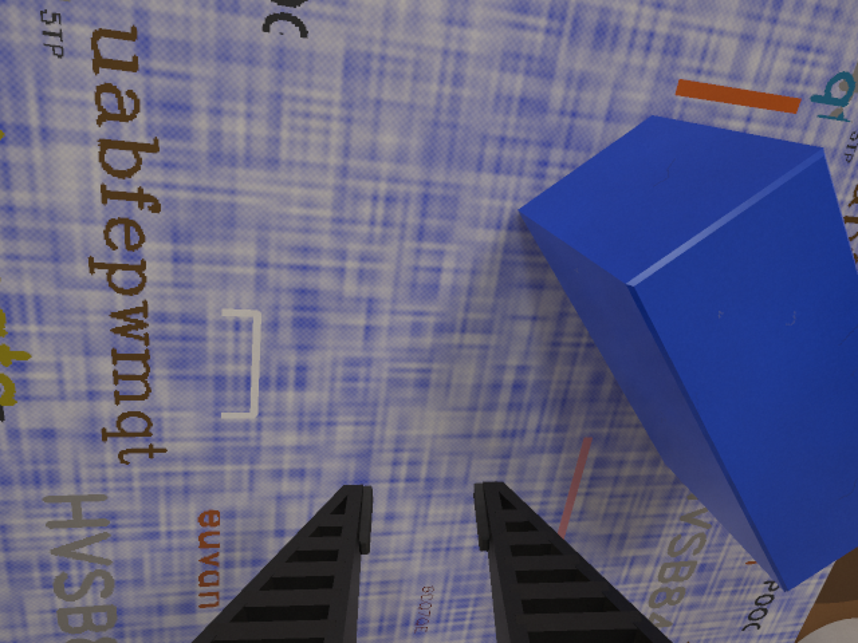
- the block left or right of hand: Right.
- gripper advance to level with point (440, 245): 44 mm.
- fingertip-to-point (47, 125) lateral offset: Left 74 mm.
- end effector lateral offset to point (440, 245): Right 5 mm.
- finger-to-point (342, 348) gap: 43 mm.
